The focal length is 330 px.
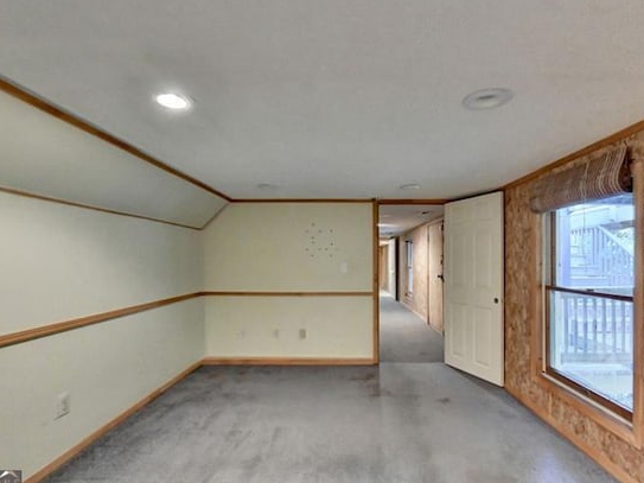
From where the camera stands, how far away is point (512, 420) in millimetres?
2635

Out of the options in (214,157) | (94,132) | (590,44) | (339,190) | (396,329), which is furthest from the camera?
(396,329)

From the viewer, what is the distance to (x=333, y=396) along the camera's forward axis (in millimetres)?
3128

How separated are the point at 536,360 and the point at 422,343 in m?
2.40

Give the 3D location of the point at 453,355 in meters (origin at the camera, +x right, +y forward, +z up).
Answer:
(1.57, 3.92, -1.36)

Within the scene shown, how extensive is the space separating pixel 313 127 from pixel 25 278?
73.7 inches

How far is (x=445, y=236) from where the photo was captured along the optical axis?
13.3 feet

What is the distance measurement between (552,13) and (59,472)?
3243 millimetres

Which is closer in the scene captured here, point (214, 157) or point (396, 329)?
point (214, 157)

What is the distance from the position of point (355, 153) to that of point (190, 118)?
107 cm

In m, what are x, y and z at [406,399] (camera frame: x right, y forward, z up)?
(0.78, 3.05, -1.46)

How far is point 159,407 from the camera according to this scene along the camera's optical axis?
2912mm

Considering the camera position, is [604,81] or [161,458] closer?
[604,81]

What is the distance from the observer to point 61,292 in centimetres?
217

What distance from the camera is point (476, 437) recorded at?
2.39 meters

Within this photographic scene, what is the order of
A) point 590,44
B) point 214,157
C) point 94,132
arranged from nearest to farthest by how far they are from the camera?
point 590,44 → point 94,132 → point 214,157

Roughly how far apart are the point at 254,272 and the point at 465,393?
2.69 meters

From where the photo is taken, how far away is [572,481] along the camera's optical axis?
1922mm

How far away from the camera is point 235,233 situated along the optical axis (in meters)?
4.21

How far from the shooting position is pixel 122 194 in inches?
99.9

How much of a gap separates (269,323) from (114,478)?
2297 mm

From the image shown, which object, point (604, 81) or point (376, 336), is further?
point (376, 336)

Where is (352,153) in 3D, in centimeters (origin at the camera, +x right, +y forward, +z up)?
(21, 228, 60)
